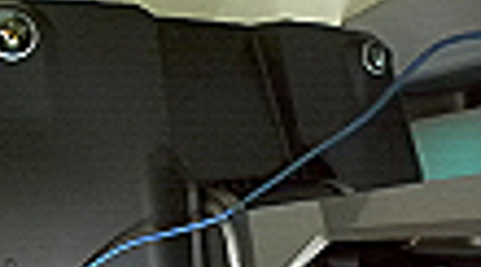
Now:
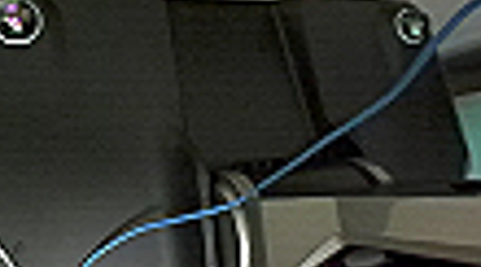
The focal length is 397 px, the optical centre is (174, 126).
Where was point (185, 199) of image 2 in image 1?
[175, 214]
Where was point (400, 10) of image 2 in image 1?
[365, 43]
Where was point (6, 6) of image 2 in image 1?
[2, 20]
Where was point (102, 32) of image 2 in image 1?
[96, 51]
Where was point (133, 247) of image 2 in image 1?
[125, 259]
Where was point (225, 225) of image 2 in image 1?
[212, 238]
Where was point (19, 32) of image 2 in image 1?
[14, 46]
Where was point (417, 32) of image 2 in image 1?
[380, 63]
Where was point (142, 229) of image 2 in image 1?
[134, 242]
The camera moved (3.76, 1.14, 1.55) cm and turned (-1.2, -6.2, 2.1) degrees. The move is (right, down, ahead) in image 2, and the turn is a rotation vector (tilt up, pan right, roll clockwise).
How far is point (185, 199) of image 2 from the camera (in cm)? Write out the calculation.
Match in image 1: (175, 214)
Lens distortion: small
Corrected for the turn = (175, 214) rotated by (1.2, 6.2, -2.1) degrees = (221, 205)
Parallax in x = 221 - 185 = 36 px
Pixels from centre = 221 - 174 = 47 px
Depth = (focal length * move right - pixels from centre * move ahead) / parallax = (397 * 3.76 - 47 * 1.55) / 36 = (1492.72 - 72.85) / 36 = 1419.87 / 36 = 39.4 cm
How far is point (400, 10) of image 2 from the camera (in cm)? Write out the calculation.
Match in image 1: (365, 43)
Lens distortion: small
Corrected for the turn = (365, 43) rotated by (1.2, 6.2, -2.1) degrees = (419, 21)
Parallax in x = 419 - 400 = 19 px
Pixels from centre = 419 - 174 = 245 px
Depth = (focal length * move right - pixels from centre * move ahead) / parallax = (397 * 3.76 - 245 * 1.55) / 19 = (1492.72 - 379.75) / 19 = 1112.97 / 19 = 58.6 cm
